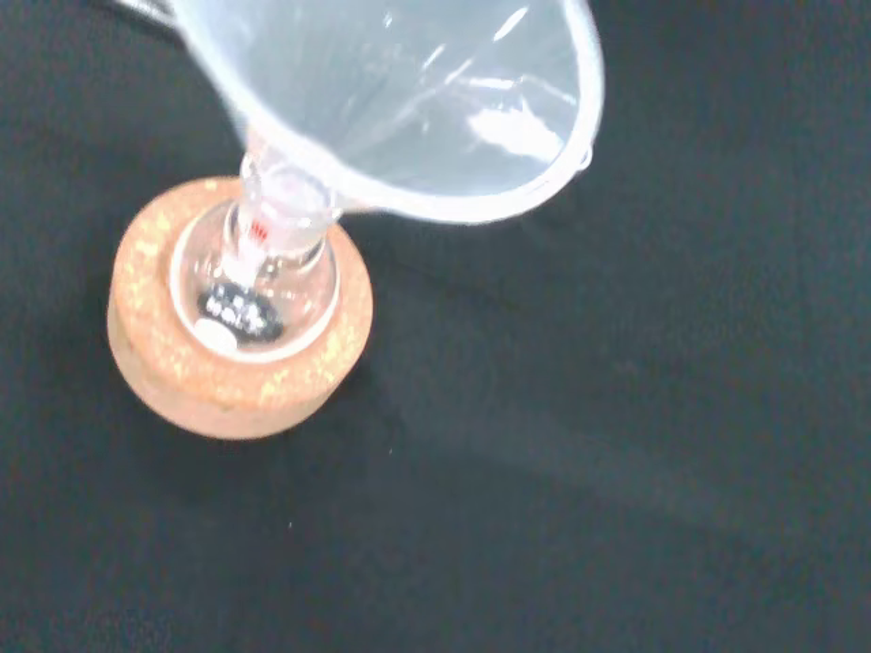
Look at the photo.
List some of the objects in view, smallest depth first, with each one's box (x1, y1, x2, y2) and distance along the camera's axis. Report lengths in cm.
1. cork ring stand: [108, 178, 373, 441], 23.6 cm
2. round-bottom glass flask: [169, 147, 340, 363], 23.6 cm

